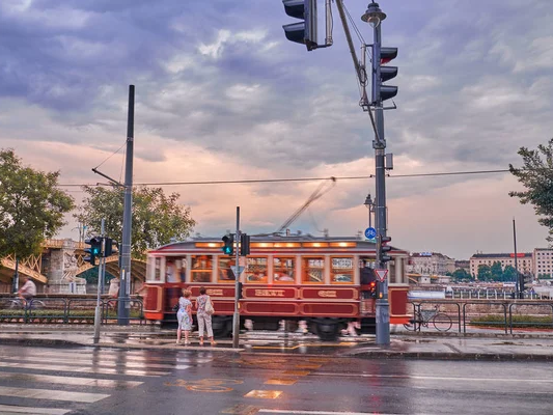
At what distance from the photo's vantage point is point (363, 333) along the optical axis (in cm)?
1973

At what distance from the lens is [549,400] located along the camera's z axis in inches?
365

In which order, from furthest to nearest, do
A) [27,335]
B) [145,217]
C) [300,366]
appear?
1. [145,217]
2. [27,335]
3. [300,366]

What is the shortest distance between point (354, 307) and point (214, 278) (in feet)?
16.0

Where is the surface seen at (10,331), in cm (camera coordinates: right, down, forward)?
(-990, 462, 2155)

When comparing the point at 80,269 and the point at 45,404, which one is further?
the point at 80,269

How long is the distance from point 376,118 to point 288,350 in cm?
752

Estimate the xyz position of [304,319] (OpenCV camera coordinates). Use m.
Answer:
(0.94, 3.76, 19.57)

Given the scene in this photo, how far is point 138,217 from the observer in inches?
1945

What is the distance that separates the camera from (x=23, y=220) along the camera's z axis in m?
35.8

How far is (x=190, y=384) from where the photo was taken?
10.6 m

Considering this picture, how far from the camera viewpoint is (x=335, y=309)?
759 inches

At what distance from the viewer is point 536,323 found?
2257cm

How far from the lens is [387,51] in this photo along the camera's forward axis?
14.2 metres

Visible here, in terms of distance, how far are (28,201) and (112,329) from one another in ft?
55.6

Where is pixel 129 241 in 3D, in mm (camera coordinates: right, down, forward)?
(-6176, 1415, 24263)

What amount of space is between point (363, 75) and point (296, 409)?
23.1ft

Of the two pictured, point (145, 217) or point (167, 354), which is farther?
point (145, 217)

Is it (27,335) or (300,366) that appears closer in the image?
(300,366)

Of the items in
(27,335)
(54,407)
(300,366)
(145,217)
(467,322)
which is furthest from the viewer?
(145,217)

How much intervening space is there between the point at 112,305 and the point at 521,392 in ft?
65.6

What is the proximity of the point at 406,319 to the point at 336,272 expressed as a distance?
279cm

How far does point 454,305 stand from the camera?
112 feet
